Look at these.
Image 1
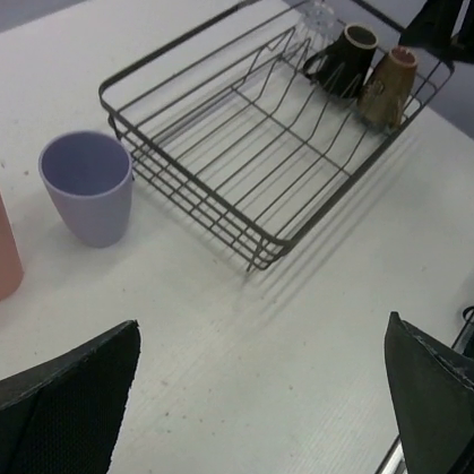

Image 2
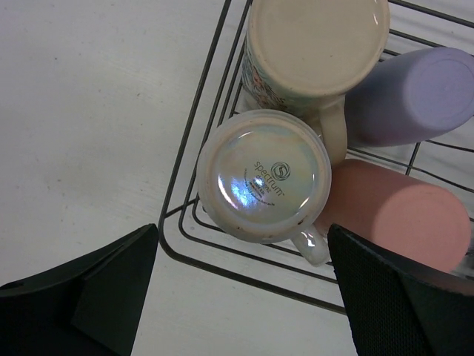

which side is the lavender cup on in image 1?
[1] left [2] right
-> 1
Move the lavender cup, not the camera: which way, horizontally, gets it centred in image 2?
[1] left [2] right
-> 1
